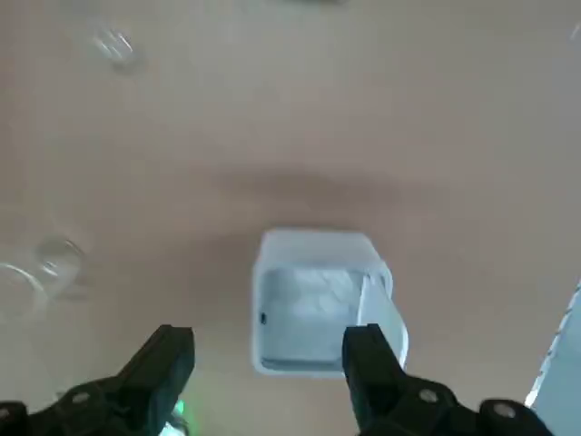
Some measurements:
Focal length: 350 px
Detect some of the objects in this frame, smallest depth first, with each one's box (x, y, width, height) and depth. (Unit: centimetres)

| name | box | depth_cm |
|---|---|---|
| clear plastic cup | [0, 207, 84, 118] | 48.9 |
| white plastic container | [252, 229, 157, 148] | 49.5 |

